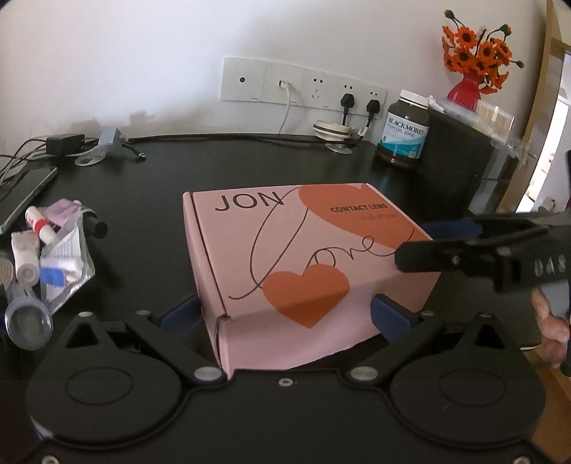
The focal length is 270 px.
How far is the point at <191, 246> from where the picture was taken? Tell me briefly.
From where the picture was taken, the point at <191, 246> is about 14.8 centimeters away.

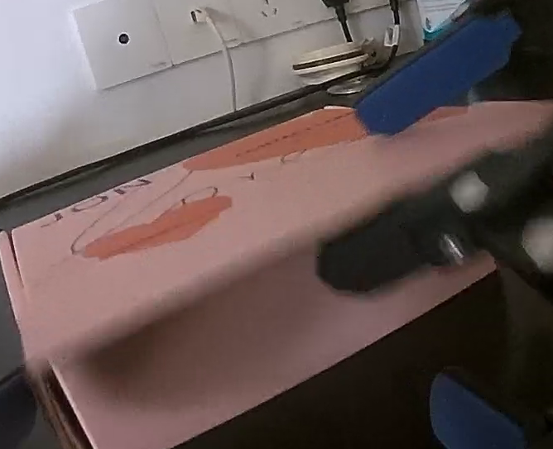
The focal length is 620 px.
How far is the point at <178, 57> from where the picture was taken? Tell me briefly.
From where the picture was taken, the point at <178, 57> is about 63.3 centimeters away.

